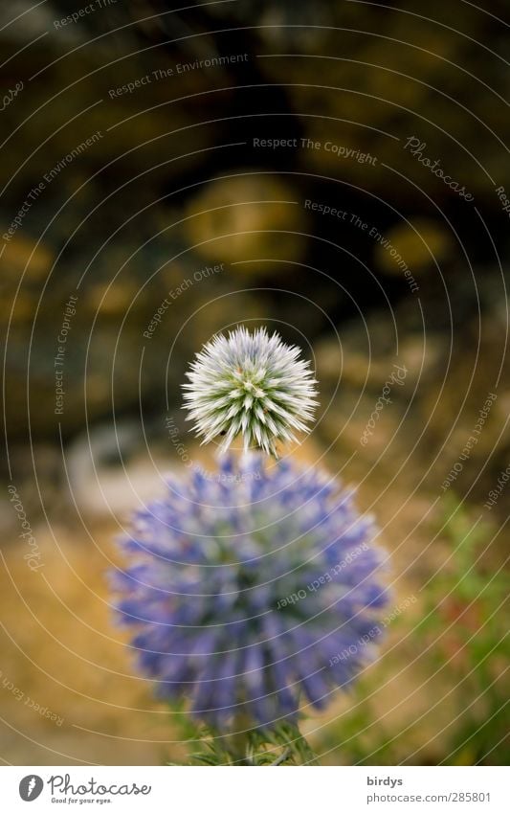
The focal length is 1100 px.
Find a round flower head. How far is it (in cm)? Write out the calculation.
Pixel: (251, 592)
Opposite edges: (134, 647), (373, 532)
Span in the image = sqrt((373 - 134)^2 + (647 - 532)^2) = 265 px
True span ≈ 4.5 cm
Distance = focal length * true span / span in the image = 1100 * 4.5 / 265 = 18.7 cm
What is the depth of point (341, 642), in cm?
18.7
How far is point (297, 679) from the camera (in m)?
0.187
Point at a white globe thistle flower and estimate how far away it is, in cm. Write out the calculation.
Pixel: (250, 390)
Opposite edges: (184, 384), (314, 397)
Span in the image = sqrt((314 - 184)^2 + (397 - 384)^2) = 131 px
True span ≈ 2.4 cm
Distance = focal length * true span / span in the image = 1100 * 2.4 / 131 = 20.2 cm
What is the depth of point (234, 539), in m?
0.189
